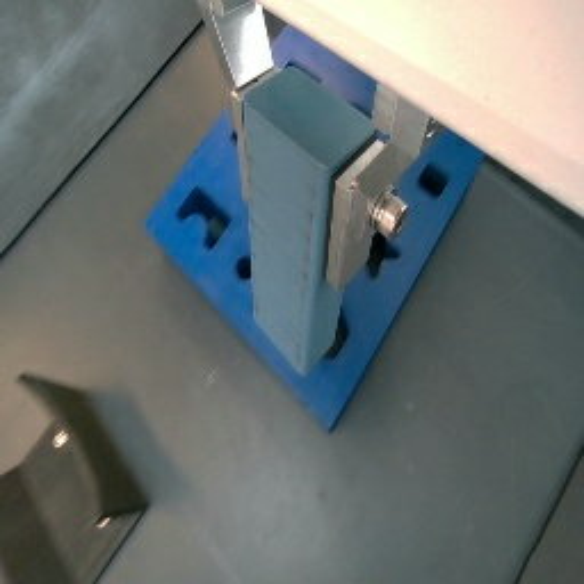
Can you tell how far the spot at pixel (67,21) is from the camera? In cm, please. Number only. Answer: 41.1
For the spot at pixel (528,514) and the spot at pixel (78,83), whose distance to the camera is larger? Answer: spot at pixel (78,83)
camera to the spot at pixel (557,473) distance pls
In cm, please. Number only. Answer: 29.0
